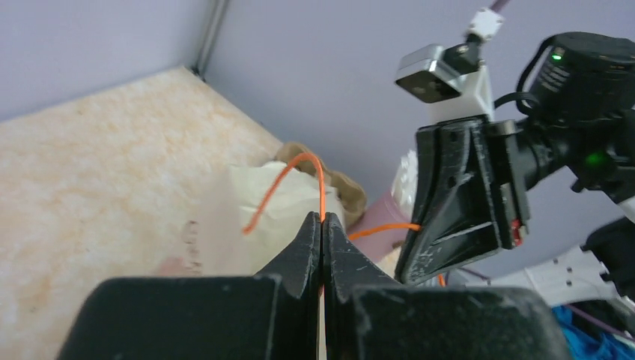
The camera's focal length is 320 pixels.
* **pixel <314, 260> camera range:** 9.3 centimetres
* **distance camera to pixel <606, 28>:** 55.1 centimetres
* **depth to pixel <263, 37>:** 77.8 centimetres
